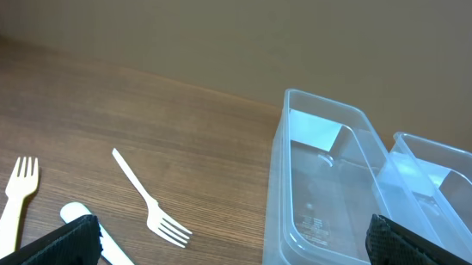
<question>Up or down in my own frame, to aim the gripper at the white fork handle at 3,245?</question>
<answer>down</answer>
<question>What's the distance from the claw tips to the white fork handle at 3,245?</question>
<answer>0.243 m</answer>
